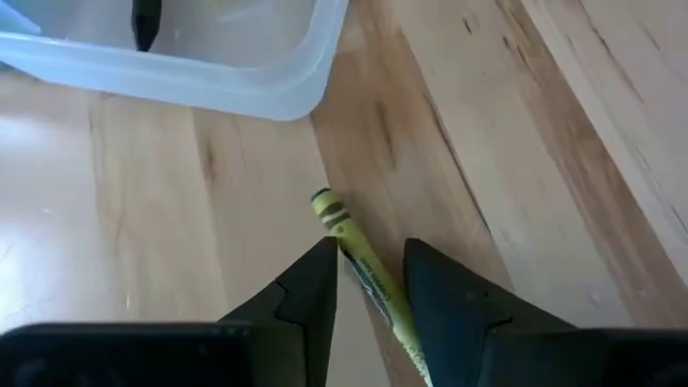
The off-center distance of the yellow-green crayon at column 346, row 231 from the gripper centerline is 0.4 in to the left.
